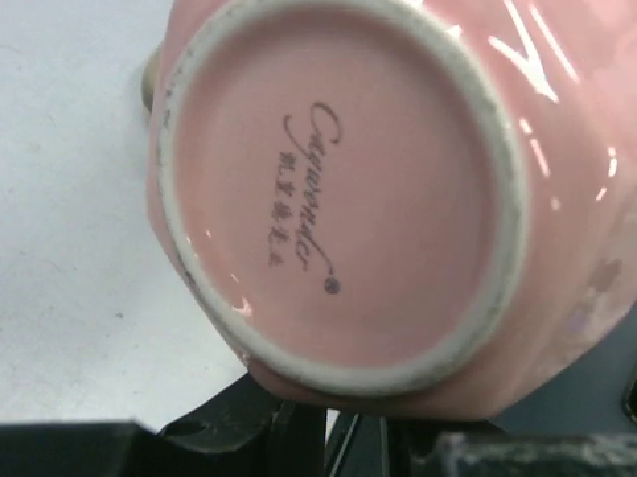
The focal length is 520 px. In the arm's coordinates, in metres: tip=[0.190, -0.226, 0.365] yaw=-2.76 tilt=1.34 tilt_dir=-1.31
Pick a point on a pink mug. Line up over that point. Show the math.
Pink mug: pixel (416, 149)
Where the gripper would land: (177, 440)
Error right in the image ~ -0.029 m, after correcting for the viewing angle (in raw pixels, the point is right of the landing spot)
Error up in the image ~ -0.002 m
Image right, in the arm's axes = (cos(yaw), sin(yaw)) = (cos(-2.76), sin(-2.76)) = (-0.928, -0.372)
Image up, in the arm's axes = (-sin(yaw), cos(yaw)) = (0.372, -0.928)
Move = error right * image right + error up * image up = -0.029 * (-0.928, -0.372) + (-0.002) * (0.372, -0.928) = (0.026, 0.013) m
Goal = tip + move = (0.190, -0.226) + (0.026, 0.013) = (0.216, -0.213) m
Distance to move = sqrt(0.026**2 + 0.013**2) = 0.029 m
Lined up before the move (within 0.02 m)? 0.029 >= 0.02, so no
